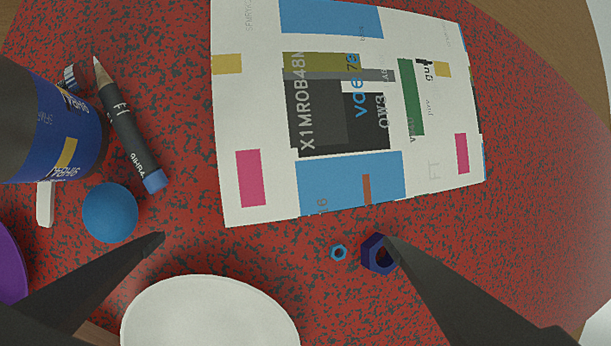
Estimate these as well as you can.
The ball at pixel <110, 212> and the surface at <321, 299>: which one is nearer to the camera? The ball at pixel <110, 212>
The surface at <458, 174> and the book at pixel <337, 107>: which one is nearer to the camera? The book at pixel <337, 107>
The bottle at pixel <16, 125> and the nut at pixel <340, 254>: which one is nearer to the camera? The bottle
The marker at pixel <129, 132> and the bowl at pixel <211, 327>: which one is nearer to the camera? The marker
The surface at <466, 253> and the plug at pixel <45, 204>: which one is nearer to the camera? The plug at pixel <45, 204>
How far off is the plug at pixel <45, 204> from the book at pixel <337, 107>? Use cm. Approximately 24.5 centimeters
